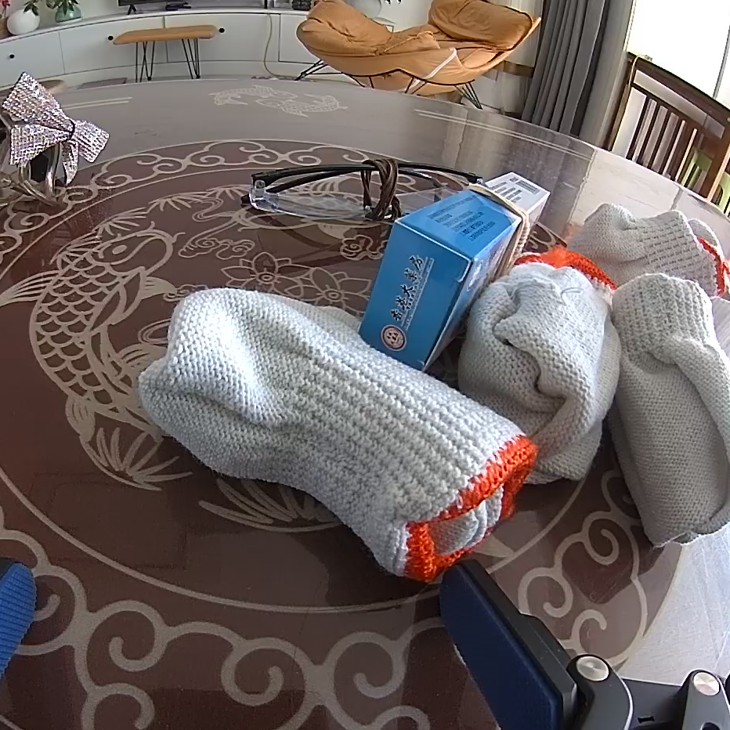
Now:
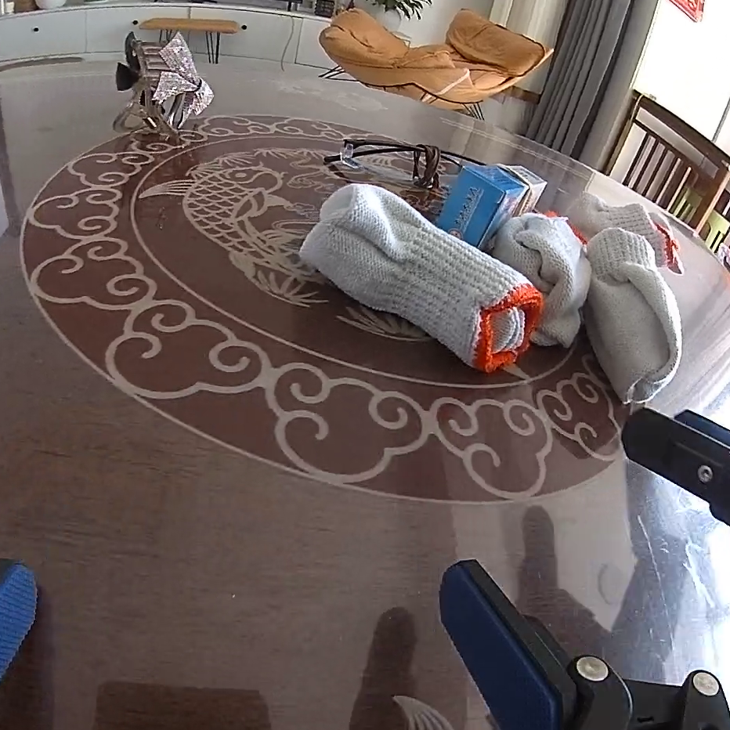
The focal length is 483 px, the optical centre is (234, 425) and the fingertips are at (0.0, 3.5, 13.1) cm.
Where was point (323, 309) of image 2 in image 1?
[181, 491]
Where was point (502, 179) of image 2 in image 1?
[475, 222]
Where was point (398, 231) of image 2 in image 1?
[272, 372]
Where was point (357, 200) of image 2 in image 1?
[186, 338]
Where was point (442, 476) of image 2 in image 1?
out of view
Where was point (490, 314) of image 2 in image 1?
[427, 525]
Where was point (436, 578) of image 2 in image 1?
out of view
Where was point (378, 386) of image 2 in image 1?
[242, 631]
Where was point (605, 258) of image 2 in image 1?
[641, 327]
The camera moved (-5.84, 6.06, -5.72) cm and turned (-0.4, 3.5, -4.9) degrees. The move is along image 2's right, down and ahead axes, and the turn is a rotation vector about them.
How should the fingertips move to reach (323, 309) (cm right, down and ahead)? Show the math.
Match in image 1: (181, 491)
Lens distortion: small
Without the rotation = (181, 491) rotated by (0.4, -3.5, 4.9) degrees = (146, 482)
Shift in x = 146 − 323 = -177 px
Pixels from centre = 146 − 234 = -88 px
Depth = (focal length × move right − pixels from centre × move ahead) ÷ shift = (483 × (-5.84) − (-88) × (-5.72)) ÷ (-177) = (-2820.72 − 503.36) ÷ (-177) = -3324.08 ÷ (-177) = 18.8 cm
Right of the camera ≈ 3.6 cm
Down from the camera ≈ -4.7 cm
Offset = (right, down, depth) − fingertips = (3.6, -4.7, 18.8) − (0.0, 3.5, 13.1) = (3.6, -8.2, 5.7) cm
If I closed now, would that point be between the fingertips? no
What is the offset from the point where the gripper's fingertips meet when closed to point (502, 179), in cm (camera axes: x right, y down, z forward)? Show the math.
Match in image 1: (475, 222)
Lens distortion: too large to triangulate
Estimated depth ≈ 17.0 cm
Right of the camera ≈ 11.9 cm
Down from the camera ≈ -10.9 cm
Offset = (right, down, depth) − fingertips = (11.9, -10.9, 17.0) − (0.0, 3.5, 13.1) = (11.9, -14.4, 3.9) cm
If I closed now, would that point be between the fingertips? no
